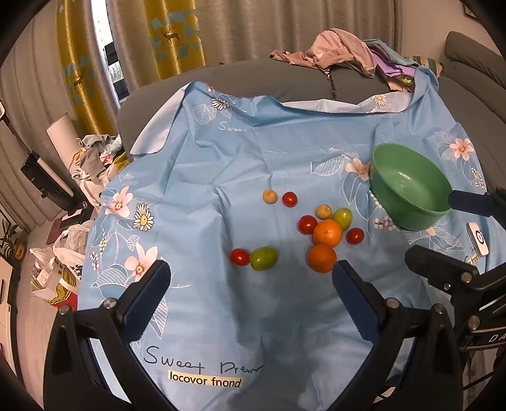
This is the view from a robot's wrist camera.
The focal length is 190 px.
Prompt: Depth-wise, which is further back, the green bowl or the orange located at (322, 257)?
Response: The green bowl.

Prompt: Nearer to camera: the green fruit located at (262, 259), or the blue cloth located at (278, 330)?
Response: The blue cloth.

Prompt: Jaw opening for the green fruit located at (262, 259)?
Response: About 4.3 cm.

